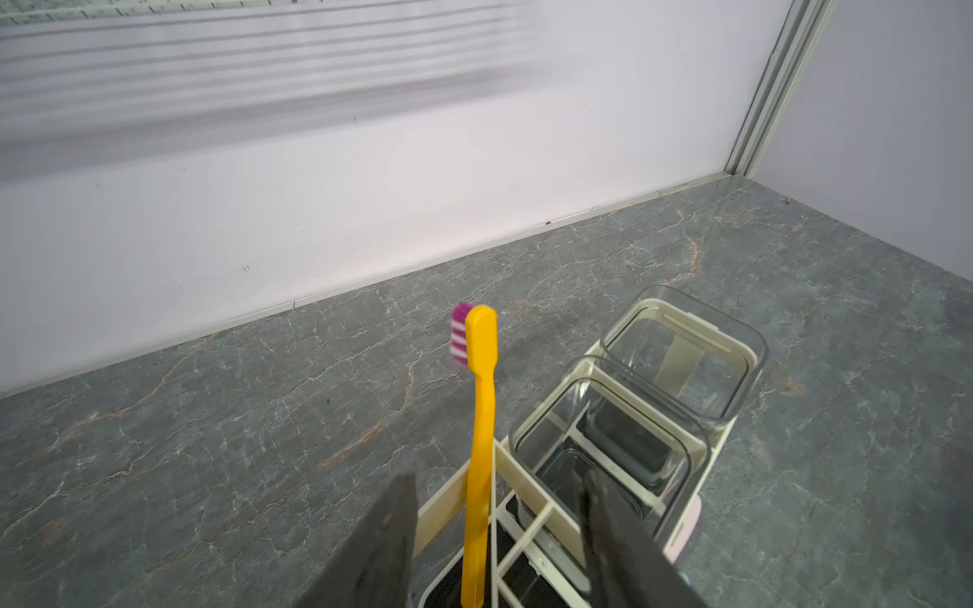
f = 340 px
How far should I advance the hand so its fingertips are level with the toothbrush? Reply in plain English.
That'd be 0.042 m.
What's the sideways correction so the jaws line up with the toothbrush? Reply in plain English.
0.006 m to the left, approximately.
